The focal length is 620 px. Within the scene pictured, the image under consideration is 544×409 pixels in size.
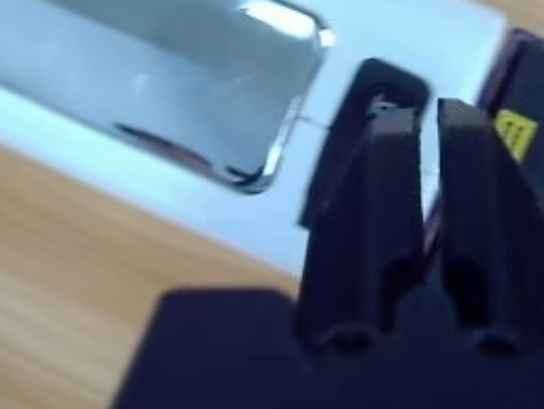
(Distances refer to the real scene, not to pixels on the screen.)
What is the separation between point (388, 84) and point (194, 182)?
0.060m

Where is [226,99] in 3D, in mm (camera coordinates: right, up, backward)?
(-11, 26, -161)

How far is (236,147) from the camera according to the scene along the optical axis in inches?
6.45

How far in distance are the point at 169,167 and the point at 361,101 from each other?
2.23 inches

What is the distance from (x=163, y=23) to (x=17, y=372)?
0.354 m

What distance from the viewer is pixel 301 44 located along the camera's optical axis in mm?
155

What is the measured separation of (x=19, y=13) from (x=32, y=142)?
40 millimetres

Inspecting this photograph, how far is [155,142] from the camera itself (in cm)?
17.4

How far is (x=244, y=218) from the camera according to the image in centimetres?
17.7

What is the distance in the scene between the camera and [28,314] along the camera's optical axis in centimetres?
44.9

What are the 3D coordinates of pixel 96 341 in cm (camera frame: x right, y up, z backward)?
(-10.6, -8.4, -43.8)

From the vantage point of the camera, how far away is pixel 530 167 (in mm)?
191

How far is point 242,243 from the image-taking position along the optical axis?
0.604ft

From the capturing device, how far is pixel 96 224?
0.429 m

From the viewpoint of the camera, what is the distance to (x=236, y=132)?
162mm

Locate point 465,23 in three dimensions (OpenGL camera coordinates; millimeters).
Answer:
(51, 49, -158)

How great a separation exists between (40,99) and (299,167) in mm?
73
